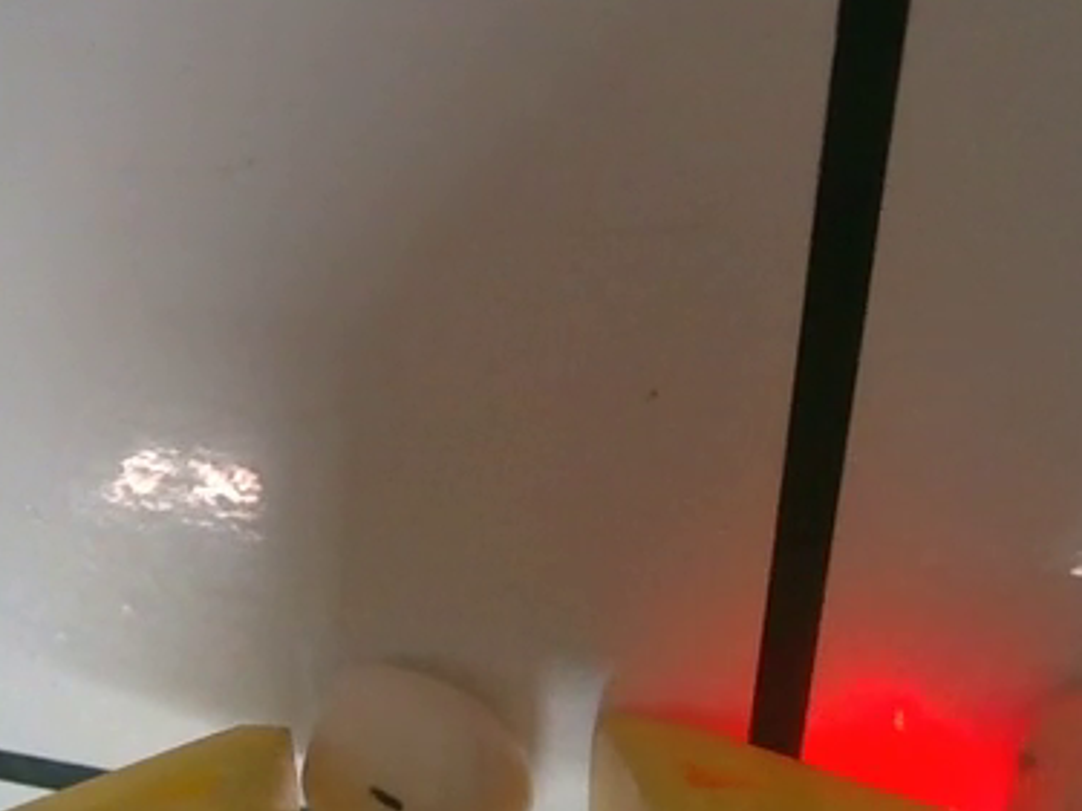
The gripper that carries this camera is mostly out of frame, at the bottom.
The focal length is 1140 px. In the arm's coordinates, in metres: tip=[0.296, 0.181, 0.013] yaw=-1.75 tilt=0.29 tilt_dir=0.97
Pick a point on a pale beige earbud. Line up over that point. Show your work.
Pale beige earbud: pixel (419, 774)
Going straight down, the gripper lands at: (442, 781)
Error right in the picture ~ 0.000 m
Error up in the picture ~ 0.006 m
Picture right, in the arm's axes = (cos(yaw), sin(yaw)) = (cos(-1.75), sin(-1.75)) = (-0.178, -0.984)
Picture up, in the arm's axes = (-sin(yaw), cos(yaw)) = (0.984, -0.178)
Move = error right * picture right + error up * picture up = 0.000 * (-0.178, -0.984) + 0.006 * (0.984, -0.178) = (0.006, -0.001) m
Goal = tip + move = (0.296, 0.181) + (0.006, -0.001) = (0.302, 0.180) m
Distance to move = sqrt(0.006**2 + (-0.001)**2) = 0.006 m
Lined up before the move (within 0.02 m)? 0.006 < 0.02, so yes
